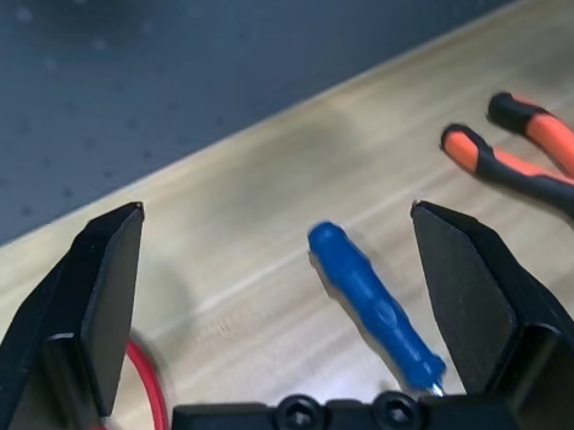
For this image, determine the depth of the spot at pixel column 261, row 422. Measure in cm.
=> About 6.1 cm.
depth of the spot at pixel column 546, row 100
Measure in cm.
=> It's about 32.0 cm away.
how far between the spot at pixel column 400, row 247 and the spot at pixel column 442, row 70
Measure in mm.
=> It's about 161 mm.
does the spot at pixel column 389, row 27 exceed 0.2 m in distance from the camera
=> yep
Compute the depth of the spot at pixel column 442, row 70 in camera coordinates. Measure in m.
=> Somewhere near 0.348 m.
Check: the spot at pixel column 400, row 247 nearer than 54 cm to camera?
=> yep
